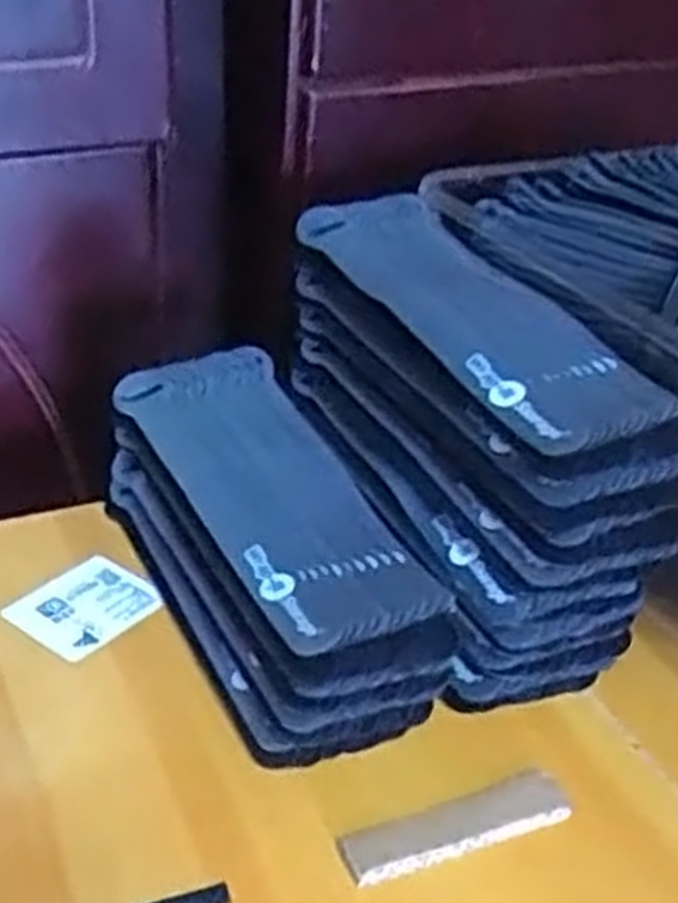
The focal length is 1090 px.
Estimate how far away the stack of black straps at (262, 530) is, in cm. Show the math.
Opposite edges: (171, 362), (390, 741)
True span: about 18.6 cm
Span in pixels = sqrt((390 - 171)^2 + (741 - 362)^2) = 438 px
Depth = focal length * true span / span in pixels = 1090 * 18.6 / 438 = 46.3 cm
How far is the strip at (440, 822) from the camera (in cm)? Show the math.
Opposite edges: (345, 865), (563, 789)
True span: about 8.2 cm
Span in pixels = sqrt((563 - 345)^2 + (865 - 789)^2) = 231 px
Depth = focal length * true span / span in pixels = 1090 * 8.2 / 231 = 38.7 cm
